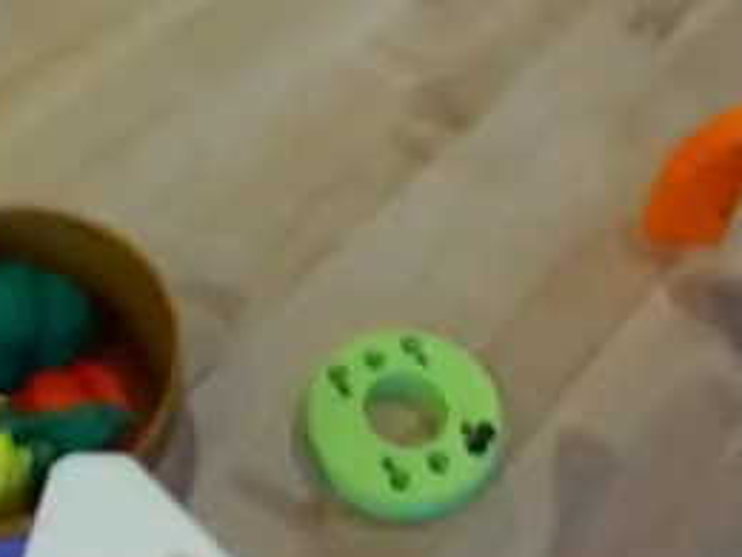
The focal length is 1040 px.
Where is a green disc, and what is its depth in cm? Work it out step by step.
Position in the image: (403, 484)
Edge pixels: (303, 427), (500, 427)
Size in the image = 500 - 303 = 197 px
Actual size ≈ 8.6 cm
Distance = focal length · actual size / size in the image = 1040 · 8.6 / 197 = 45.4 cm
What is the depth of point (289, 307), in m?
0.517
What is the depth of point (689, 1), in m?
0.668
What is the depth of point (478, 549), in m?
0.449
